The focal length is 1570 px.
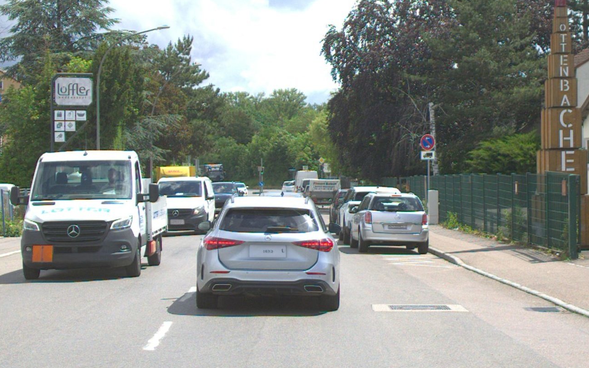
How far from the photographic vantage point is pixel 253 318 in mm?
18831

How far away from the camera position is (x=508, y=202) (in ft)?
141

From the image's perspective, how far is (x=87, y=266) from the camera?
90.2 feet

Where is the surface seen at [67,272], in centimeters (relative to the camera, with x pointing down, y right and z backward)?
(161, -419, -2886)

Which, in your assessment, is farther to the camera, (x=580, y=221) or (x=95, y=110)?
(x=95, y=110)

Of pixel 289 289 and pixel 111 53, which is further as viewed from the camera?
pixel 111 53

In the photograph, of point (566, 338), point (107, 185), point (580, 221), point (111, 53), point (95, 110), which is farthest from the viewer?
point (111, 53)

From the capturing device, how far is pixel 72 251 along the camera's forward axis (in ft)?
87.5

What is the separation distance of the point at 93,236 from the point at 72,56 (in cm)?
5262

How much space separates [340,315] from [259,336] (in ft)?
10.2

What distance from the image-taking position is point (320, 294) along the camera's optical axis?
18.5m

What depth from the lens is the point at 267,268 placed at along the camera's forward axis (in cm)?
1858

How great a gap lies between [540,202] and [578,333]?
792 inches

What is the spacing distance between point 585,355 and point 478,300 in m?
7.36

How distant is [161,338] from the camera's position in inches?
640

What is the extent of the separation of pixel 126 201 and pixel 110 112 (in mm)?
51608

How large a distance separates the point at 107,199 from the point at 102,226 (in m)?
0.76

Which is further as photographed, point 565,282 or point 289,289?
point 565,282

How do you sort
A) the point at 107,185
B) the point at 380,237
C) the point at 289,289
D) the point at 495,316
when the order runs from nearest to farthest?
the point at 289,289 → the point at 495,316 → the point at 107,185 → the point at 380,237

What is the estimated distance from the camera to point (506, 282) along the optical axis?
2729cm

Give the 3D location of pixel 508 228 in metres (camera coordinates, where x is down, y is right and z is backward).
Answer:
(1.20, 5.90, -43.18)

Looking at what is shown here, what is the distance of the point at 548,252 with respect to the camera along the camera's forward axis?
35150mm

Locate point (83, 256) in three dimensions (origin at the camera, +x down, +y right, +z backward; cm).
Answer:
(123, -361, -2676)
